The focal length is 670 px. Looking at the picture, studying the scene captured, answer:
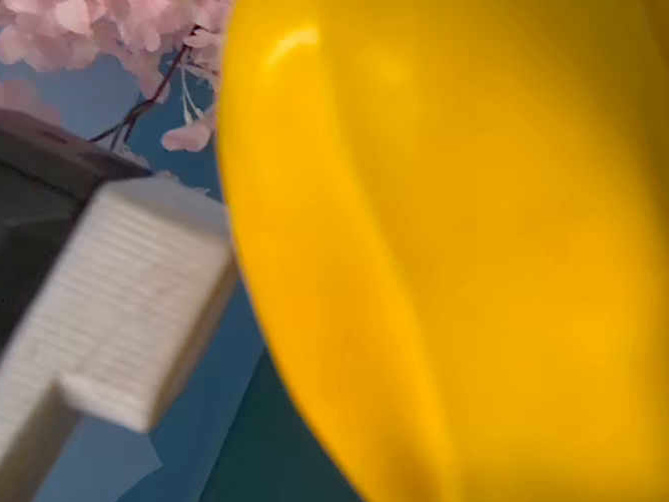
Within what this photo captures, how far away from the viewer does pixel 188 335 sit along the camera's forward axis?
0.354 feet

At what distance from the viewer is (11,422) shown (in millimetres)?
109

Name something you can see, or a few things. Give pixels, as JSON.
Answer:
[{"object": "mango", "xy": [485, 267]}]

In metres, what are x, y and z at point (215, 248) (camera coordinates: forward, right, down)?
(0.107, -0.015, -0.001)

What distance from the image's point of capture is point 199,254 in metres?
0.11

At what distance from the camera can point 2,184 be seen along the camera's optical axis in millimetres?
110

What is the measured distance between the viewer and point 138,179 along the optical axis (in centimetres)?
11.1

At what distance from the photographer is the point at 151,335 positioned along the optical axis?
108mm

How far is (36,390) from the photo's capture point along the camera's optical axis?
0.357 feet

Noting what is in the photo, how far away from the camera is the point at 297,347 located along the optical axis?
0.07 metres

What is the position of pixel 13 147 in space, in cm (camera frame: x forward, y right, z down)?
(11.0, -4.2, -1.4)
